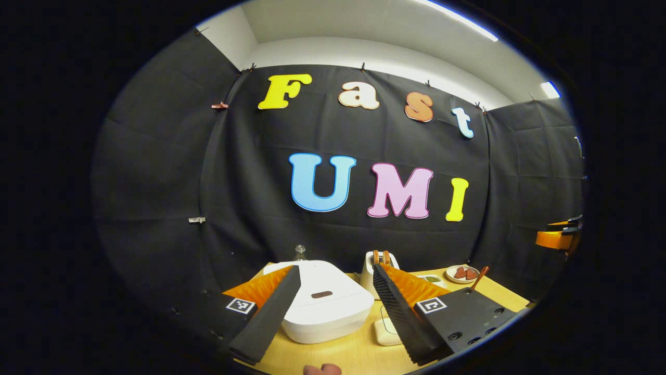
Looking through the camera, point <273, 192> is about 31in away.
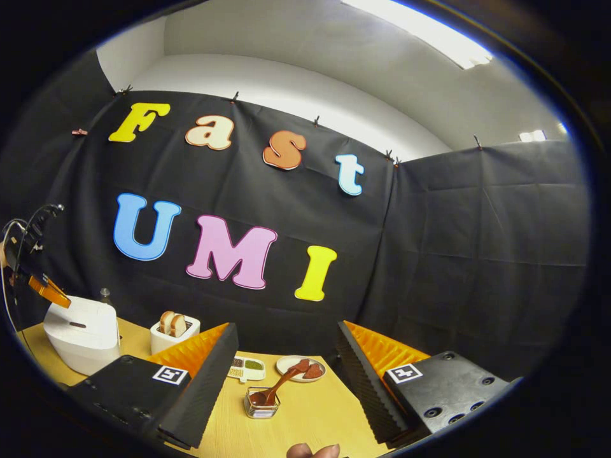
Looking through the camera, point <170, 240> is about 30in away.
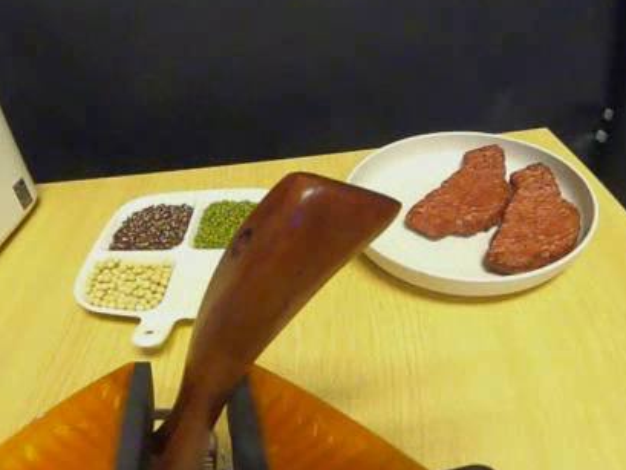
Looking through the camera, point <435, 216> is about 14in away.
